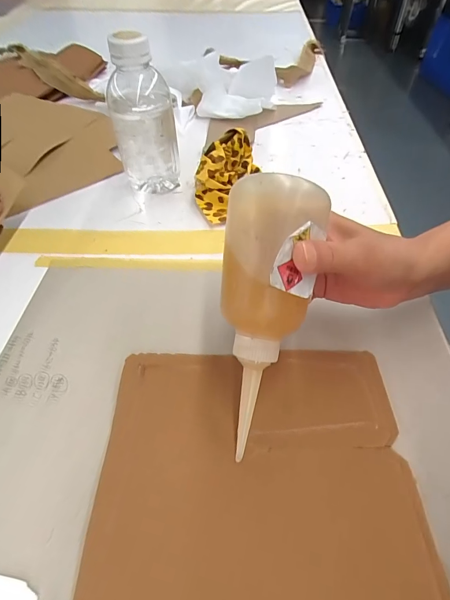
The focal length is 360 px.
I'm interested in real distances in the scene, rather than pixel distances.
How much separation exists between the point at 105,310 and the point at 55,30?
57.55 inches

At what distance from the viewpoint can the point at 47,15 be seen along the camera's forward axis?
4.018 ft

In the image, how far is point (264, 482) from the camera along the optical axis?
227 mm

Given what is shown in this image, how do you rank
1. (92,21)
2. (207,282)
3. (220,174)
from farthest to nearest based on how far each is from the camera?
(92,21) > (220,174) > (207,282)

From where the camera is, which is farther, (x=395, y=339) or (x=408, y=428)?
(x=395, y=339)

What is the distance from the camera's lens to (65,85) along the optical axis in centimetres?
63.8

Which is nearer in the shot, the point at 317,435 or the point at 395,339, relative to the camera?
the point at 317,435

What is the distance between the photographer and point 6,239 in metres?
0.40

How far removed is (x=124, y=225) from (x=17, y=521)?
0.973 ft

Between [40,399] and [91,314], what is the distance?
0.272 ft

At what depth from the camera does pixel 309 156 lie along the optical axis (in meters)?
0.49

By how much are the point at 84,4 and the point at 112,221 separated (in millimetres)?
1232

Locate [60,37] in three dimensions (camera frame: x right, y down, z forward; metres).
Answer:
(-0.603, -0.964, 1.308)

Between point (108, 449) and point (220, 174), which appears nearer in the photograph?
point (108, 449)

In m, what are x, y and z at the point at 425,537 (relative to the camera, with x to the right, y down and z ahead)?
(0.115, 0.137, 0.205)

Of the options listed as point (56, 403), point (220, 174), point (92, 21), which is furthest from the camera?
point (92, 21)

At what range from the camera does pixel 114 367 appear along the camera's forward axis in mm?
282

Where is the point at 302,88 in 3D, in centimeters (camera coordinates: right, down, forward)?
(14.9, -40.7, 68.5)

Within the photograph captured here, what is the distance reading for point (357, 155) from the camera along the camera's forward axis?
1.631ft

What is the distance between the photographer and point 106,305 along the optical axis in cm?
32.6

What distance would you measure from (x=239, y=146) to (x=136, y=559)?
397 mm

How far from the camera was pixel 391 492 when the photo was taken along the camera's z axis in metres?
0.22

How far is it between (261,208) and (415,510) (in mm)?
202
